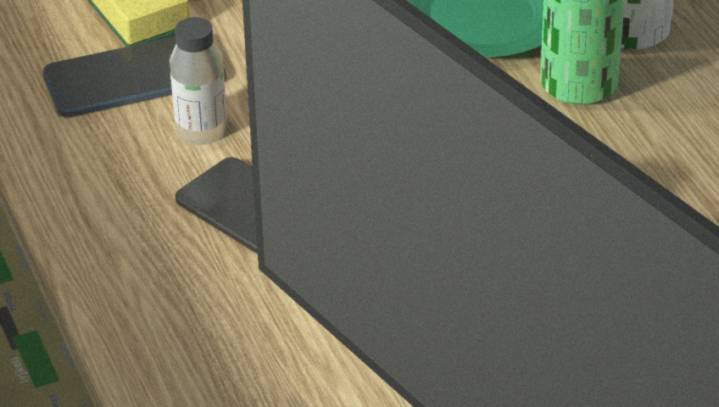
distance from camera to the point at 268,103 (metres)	1.52
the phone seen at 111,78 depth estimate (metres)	1.95
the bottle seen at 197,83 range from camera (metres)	1.85
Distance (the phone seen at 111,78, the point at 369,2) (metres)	0.63
